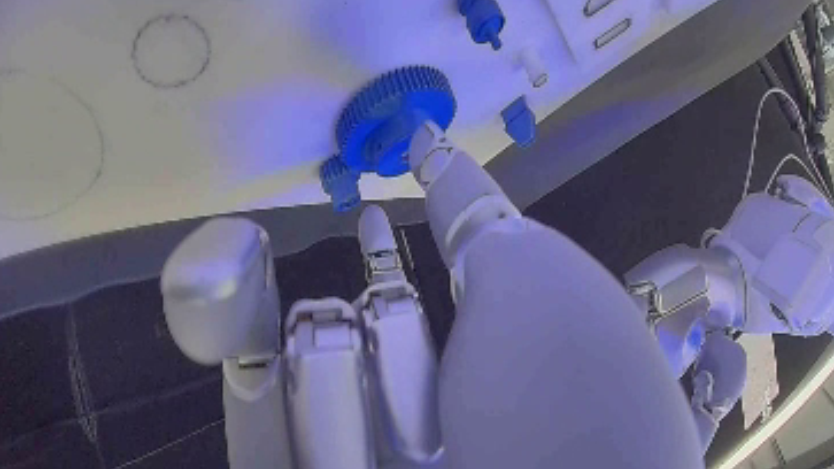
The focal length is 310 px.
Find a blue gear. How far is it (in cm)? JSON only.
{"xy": [377, 127], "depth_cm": 13.4}
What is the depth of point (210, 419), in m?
0.481
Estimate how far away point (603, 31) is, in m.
0.146
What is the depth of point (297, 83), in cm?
10.0
